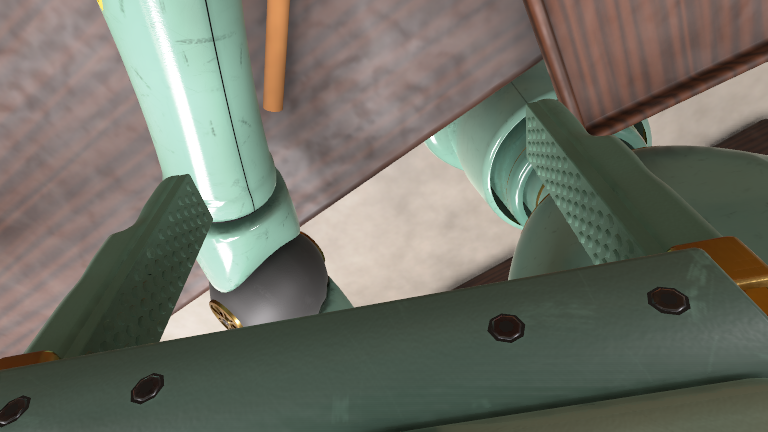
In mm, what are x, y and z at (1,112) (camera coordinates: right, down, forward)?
(-394, -107, 465)

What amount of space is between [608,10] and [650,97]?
0.107 metres

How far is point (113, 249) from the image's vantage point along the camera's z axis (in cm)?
11.9

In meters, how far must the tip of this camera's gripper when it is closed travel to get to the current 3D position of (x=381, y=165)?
0.368

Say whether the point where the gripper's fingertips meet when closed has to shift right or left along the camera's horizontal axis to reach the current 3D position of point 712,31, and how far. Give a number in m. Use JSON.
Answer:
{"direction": "right", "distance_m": 0.324}

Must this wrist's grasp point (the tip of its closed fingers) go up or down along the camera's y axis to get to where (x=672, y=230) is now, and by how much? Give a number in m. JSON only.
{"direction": "down", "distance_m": 0.020}

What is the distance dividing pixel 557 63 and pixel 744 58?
187 mm

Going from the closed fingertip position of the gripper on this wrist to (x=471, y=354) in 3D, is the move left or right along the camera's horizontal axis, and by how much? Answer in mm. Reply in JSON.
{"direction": "right", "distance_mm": 19}

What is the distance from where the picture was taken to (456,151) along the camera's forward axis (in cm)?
101.0

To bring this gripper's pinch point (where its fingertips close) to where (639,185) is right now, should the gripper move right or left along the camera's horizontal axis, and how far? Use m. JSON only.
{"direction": "right", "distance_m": 0.063}

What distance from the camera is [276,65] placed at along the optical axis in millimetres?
429

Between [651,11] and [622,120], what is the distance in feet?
0.337

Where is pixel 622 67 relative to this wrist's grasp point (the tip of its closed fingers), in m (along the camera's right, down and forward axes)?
(0.246, -0.131, 0.298)

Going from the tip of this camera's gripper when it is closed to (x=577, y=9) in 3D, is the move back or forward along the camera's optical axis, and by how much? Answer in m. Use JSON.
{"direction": "forward", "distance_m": 0.266}

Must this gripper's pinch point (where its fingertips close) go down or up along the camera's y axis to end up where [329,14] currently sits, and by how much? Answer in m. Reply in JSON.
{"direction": "up", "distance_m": 0.172}

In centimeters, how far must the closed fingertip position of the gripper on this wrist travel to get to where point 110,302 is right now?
8.2

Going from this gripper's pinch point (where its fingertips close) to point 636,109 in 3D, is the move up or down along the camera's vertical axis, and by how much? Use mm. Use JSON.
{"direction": "up", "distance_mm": 93}

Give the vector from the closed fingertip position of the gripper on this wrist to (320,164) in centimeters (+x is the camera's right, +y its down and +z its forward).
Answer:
(-6.4, -4.1, 36.1)

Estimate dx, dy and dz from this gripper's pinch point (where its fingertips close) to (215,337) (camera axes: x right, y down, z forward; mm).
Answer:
(-17, 36, -83)

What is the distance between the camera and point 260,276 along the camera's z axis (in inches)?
12.66
